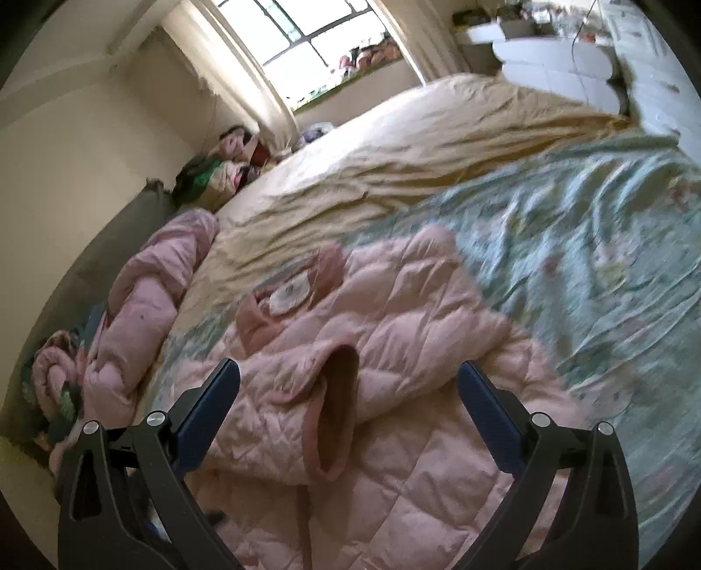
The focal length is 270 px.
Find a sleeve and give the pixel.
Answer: (338, 412)
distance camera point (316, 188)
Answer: 807 mm
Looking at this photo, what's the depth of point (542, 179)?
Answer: 318 mm
